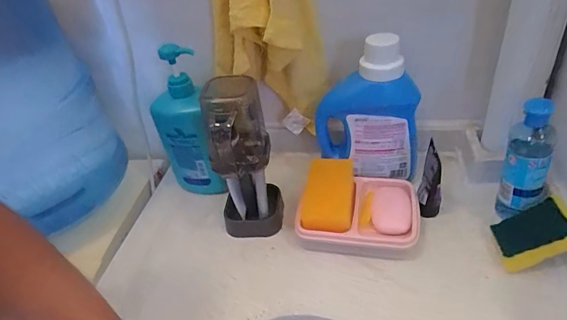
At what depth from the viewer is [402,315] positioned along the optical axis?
427mm

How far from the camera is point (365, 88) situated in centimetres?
50.1

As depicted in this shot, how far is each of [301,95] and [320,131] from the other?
7.1 cm

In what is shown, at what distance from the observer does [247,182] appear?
0.510 meters

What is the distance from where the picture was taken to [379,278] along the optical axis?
0.472 m

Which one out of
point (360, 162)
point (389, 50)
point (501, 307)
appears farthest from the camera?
point (360, 162)

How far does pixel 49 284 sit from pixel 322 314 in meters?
0.279

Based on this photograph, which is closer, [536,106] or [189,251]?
[536,106]

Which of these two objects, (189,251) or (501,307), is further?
(189,251)

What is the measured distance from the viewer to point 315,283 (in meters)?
0.477

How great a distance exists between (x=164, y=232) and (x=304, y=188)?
220 mm

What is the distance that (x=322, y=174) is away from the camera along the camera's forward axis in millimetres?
560

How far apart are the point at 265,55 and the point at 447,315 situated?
1.309 feet

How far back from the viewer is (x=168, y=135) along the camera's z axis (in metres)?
0.555

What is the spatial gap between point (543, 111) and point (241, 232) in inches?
15.61

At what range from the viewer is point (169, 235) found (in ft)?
1.771

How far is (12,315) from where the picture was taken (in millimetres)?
306

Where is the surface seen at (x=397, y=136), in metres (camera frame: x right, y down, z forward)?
(0.156, -0.033, 0.518)

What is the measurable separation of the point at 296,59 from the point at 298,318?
32.8 cm

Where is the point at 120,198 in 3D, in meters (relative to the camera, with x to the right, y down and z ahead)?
(-0.307, 0.072, 0.712)

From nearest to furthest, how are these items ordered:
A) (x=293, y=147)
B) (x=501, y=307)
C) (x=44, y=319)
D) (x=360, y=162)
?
(x=44, y=319) → (x=501, y=307) → (x=360, y=162) → (x=293, y=147)

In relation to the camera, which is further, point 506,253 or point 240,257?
point 240,257

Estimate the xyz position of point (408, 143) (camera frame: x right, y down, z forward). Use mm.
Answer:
(172, -23, 522)
